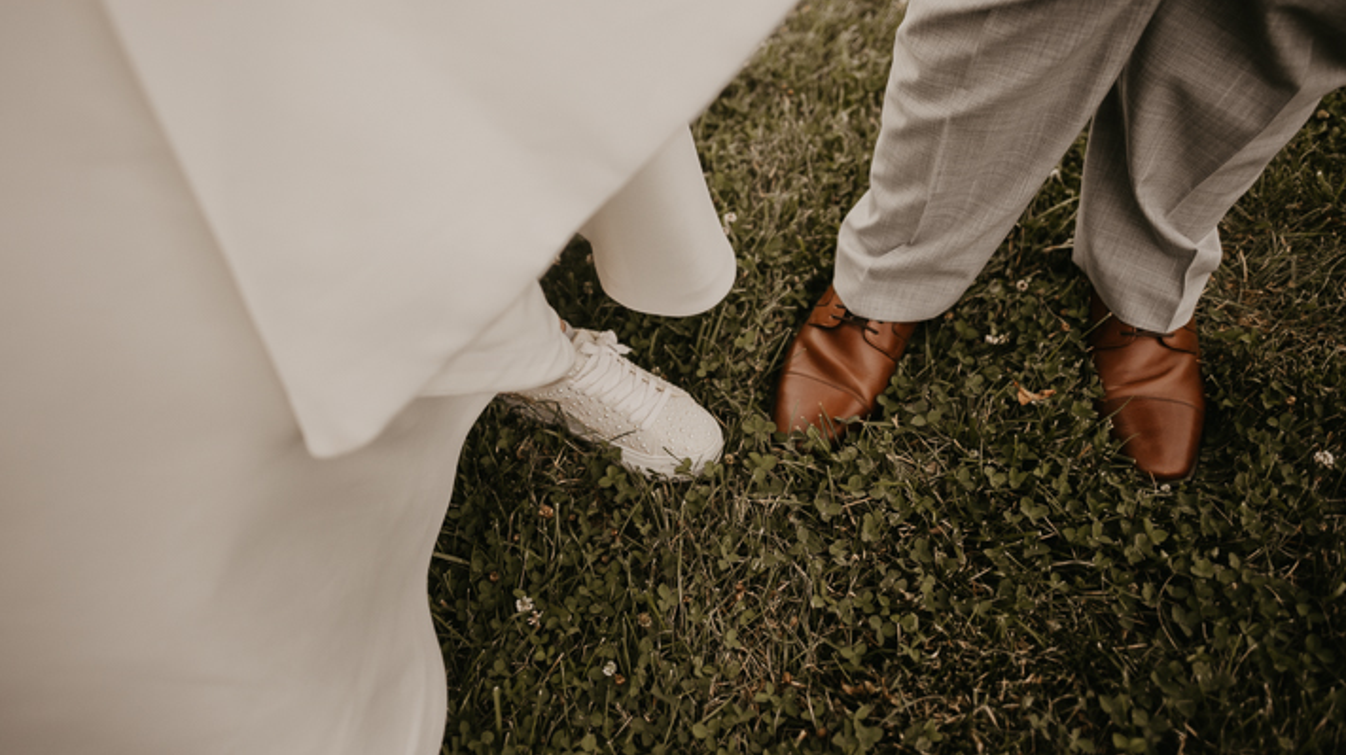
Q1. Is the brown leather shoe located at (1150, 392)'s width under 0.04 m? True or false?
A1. false

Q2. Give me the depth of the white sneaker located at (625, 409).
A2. Roughly 83.0 cm.

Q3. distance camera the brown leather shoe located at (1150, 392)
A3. The depth is 83.8 cm.

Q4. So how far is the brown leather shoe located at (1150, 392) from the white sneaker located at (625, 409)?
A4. About 49.1 cm, straight-line.

